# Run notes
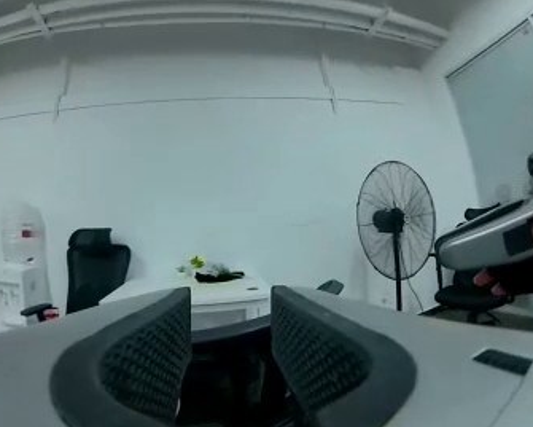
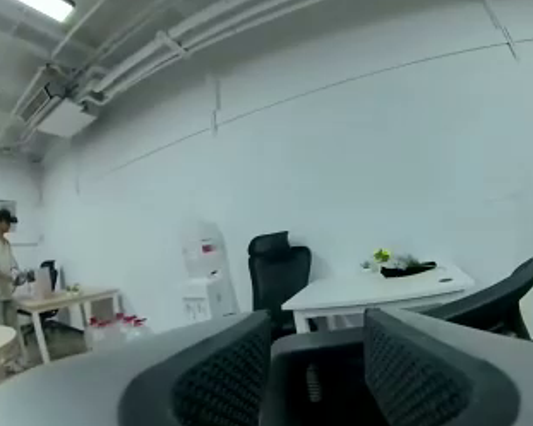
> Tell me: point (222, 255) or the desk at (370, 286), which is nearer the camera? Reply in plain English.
Looking at point (222, 255) and the desk at (370, 286), the camera sits closer to the desk at (370, 286).
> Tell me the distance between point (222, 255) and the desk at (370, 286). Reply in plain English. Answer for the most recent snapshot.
As the crow flies, point (222, 255) to the desk at (370, 286) is 4.8 ft.
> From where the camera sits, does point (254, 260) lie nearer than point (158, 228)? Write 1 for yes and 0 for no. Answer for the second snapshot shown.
1
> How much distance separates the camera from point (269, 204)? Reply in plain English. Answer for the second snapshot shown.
The distance between the lens and point (269, 204) is 7.4 ft.
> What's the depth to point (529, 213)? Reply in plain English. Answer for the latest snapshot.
Point (529, 213) lies at roughly 4.2 ft from the camera.
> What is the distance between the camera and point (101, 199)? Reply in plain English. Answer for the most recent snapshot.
Point (101, 199) is at a depth of 11.8 ft.
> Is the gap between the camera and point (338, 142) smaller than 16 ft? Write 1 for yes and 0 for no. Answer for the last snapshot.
1
